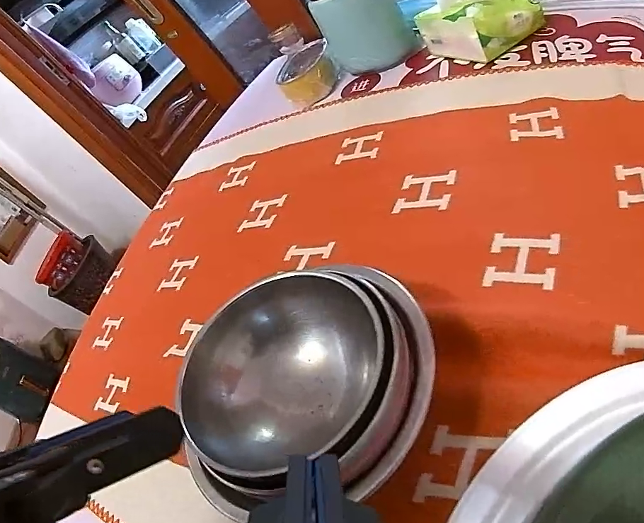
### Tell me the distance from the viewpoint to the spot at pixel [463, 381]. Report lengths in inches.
8.7 in.

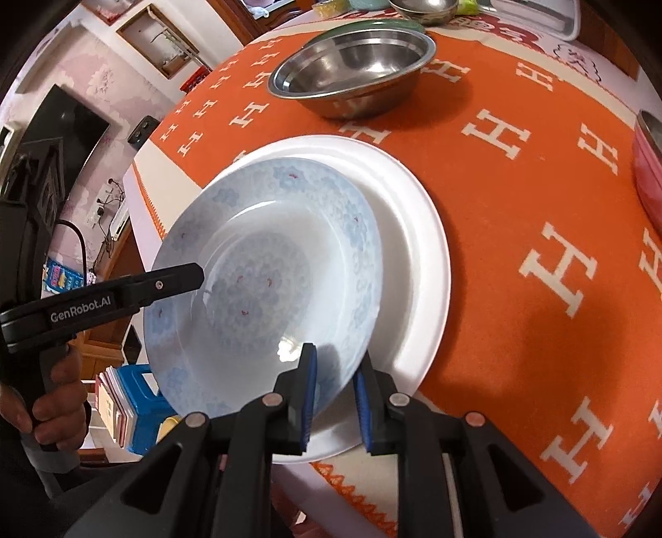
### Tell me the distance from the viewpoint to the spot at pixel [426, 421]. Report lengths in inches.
2.5 in.

